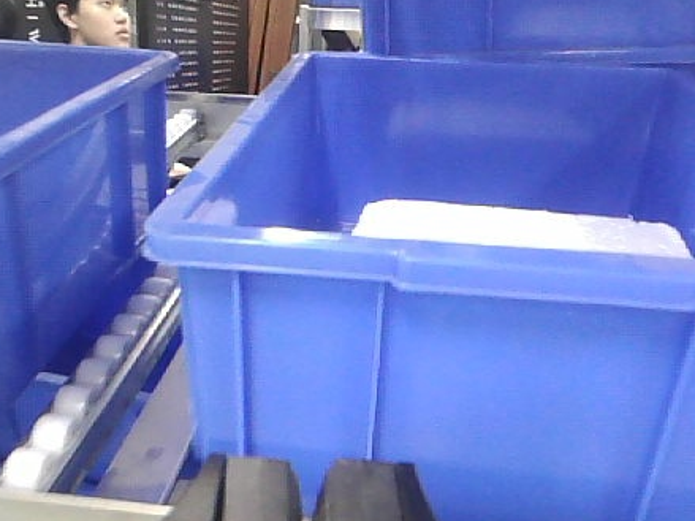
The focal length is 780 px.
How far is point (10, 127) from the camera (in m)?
0.771
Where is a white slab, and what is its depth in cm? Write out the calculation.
Position in the image: (518, 230)
Edges: (357, 217), (681, 238)
Apparent span = √((681 − 357)² + (238 − 217)²) = 325 px
Actual span ≈ 24.4 cm
Distance = focal length × actual span / apparent span = 780 × 24.4 / 325 = 58.6 cm
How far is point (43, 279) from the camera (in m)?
0.544
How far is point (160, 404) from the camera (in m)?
0.492
